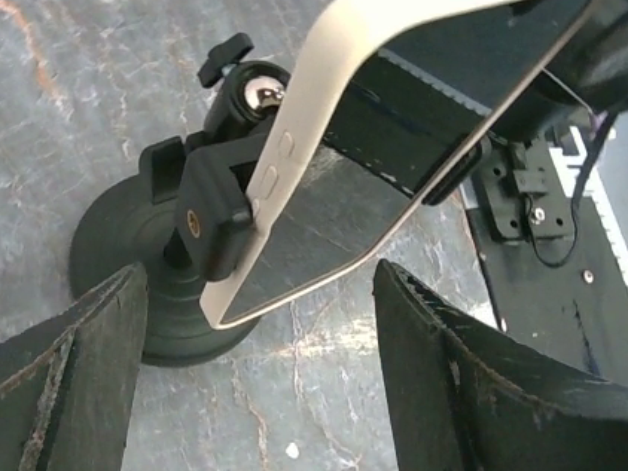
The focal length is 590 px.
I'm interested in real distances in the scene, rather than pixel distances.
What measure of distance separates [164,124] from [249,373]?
0.160 m

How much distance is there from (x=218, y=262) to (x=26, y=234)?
0.202 m

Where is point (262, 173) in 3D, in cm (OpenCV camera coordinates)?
(-1.1, -1.4, 12.8)

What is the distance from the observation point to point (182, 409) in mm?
301

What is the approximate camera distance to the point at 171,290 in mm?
305

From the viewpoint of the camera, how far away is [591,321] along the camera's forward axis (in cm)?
41.1

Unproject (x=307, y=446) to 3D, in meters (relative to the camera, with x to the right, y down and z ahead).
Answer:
(-0.004, 0.112, 0.317)

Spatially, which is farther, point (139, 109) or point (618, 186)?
point (618, 186)

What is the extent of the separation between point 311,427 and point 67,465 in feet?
0.804

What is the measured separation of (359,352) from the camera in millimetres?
347

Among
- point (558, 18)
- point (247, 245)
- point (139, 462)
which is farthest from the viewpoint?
point (139, 462)

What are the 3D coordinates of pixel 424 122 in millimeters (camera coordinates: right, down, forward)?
(29, -30, 154)

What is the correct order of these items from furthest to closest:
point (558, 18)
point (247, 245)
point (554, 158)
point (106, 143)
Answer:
1. point (554, 158)
2. point (106, 143)
3. point (247, 245)
4. point (558, 18)

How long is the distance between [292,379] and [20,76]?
0.789 ft

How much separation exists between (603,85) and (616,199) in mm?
163

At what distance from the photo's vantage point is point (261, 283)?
187mm

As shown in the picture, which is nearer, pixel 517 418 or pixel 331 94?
pixel 517 418

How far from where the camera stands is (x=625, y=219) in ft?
1.512

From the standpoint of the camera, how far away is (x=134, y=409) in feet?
0.961

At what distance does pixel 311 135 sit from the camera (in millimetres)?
109

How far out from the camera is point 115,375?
116 millimetres

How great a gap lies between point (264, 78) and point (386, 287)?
8.0 centimetres

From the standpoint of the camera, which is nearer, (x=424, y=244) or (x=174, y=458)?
(x=174, y=458)
